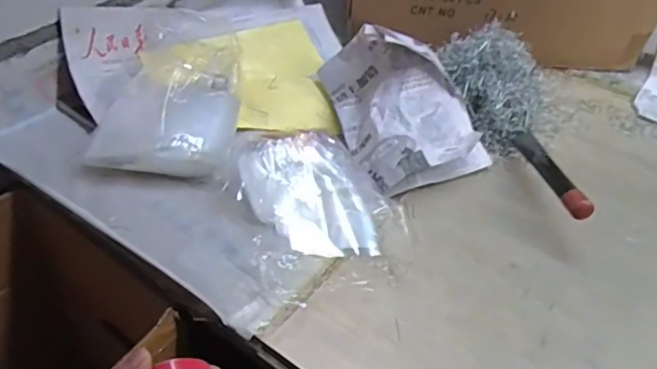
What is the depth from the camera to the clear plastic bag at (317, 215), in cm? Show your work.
Edges: (242, 132), (401, 274)
Real size across the view ~ 26.9 cm
Apparent size = sqrt((401 - 242)**2 + (274 - 132)**2) = 213 px
Focal length ~ 550 px
Distance from the camera = focal length * real size / apparent size = 550 * 26.9 / 213 = 69.5 cm
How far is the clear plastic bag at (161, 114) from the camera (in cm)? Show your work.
Edges: (98, 123), (237, 123)
Real size across the view ~ 19.7 cm
Apparent size = 237 - 98 = 139 px
Distance from the camera = focal length * real size / apparent size = 550 * 19.7 / 139 = 77.9 cm
